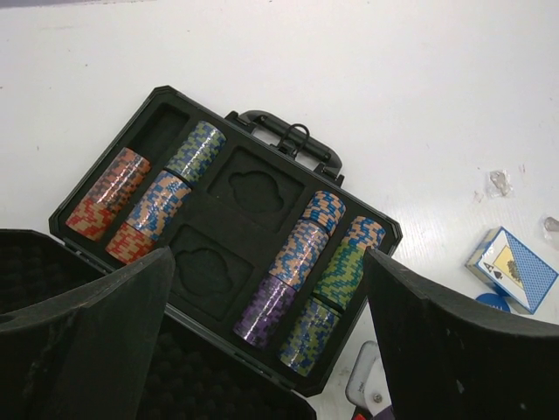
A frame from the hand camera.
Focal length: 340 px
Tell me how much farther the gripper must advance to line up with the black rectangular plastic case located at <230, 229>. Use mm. about 143 mm
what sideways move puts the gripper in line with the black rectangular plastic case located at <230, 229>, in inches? 1.9 in to the left
